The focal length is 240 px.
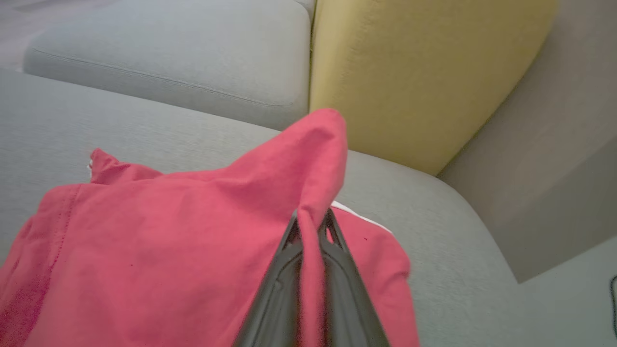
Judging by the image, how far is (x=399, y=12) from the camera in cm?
32.4

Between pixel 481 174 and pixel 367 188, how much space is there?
0.242 meters

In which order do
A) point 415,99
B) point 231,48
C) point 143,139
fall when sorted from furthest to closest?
1. point 231,48
2. point 415,99
3. point 143,139

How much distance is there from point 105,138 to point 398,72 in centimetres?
39.0

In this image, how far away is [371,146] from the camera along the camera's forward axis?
1.486 feet

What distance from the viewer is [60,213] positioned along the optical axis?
172mm

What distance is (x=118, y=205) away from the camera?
0.175 meters

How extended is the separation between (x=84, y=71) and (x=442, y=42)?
60.6 centimetres

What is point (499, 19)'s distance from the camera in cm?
30.7

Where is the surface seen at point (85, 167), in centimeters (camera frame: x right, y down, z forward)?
(-20.4, -0.5, 21.3)

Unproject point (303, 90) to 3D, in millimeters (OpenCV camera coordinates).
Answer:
(-11, -202, 584)

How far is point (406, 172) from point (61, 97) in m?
0.508

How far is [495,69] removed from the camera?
13.56 inches

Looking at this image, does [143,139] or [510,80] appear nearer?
[143,139]

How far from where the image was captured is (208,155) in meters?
0.270

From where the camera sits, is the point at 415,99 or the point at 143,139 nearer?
the point at 143,139

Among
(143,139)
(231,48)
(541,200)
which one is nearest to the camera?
(143,139)

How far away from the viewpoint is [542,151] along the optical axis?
320 mm

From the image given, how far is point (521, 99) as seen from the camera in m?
0.372

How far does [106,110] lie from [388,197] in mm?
376

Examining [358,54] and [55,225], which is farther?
[358,54]

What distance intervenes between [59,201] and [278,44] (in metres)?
0.679

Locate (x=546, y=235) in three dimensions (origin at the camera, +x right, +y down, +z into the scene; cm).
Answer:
(32.0, 8.4, 31.0)
